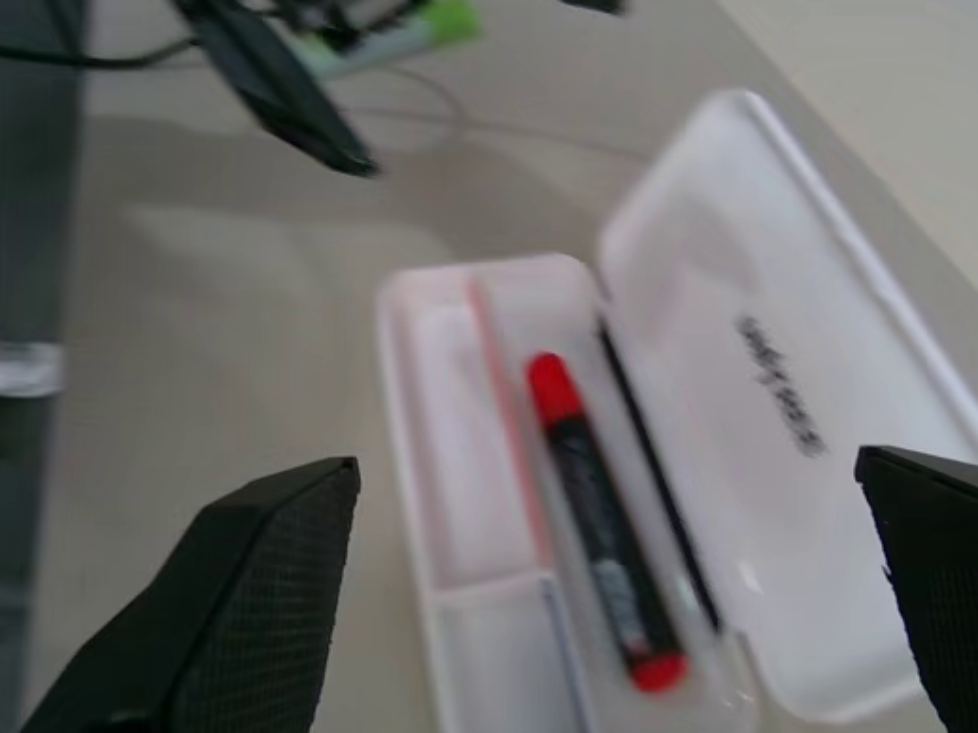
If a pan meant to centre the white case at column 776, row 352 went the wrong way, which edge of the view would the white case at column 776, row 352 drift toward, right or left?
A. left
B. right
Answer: B
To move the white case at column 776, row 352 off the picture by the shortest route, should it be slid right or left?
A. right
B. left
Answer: A
